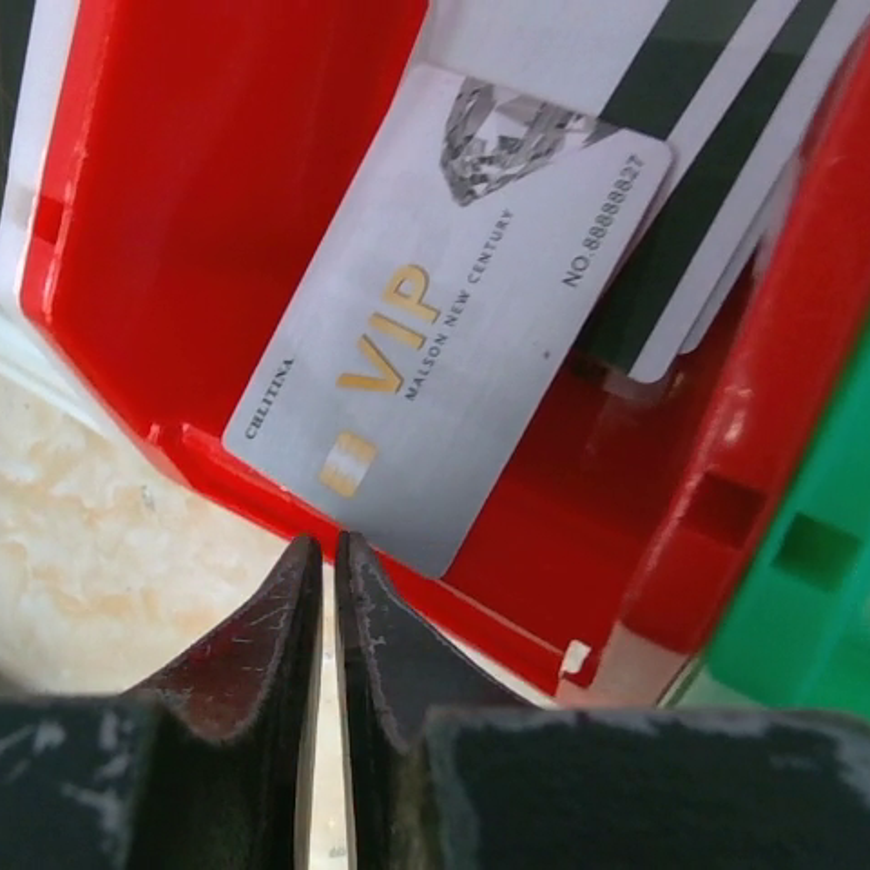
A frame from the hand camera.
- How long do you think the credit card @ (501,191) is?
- 8.6 cm.
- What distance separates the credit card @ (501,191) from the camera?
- 14.3 cm.
